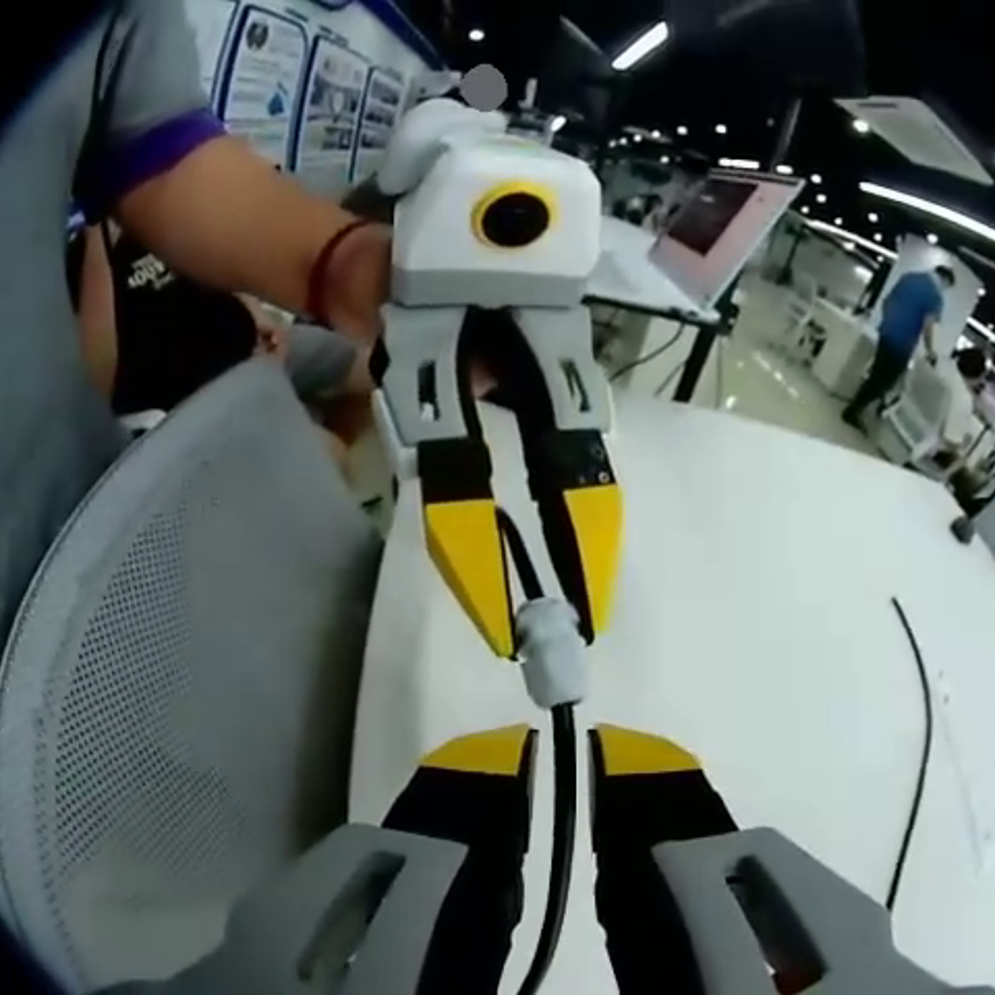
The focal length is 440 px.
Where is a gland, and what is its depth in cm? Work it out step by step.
Location: (550, 654)
Endpoints: (516, 655), (584, 649)
Size in pixels = √((584 − 516)² + (655 − 649)²) = 68 px
True size ≈ 2.0 cm
Depth = focal length × true size ÷ size in pixels = 440 × 2.0 ÷ 68 = 12.9 cm
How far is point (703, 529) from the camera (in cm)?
44.0
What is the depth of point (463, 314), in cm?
15.7
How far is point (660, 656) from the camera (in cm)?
32.2
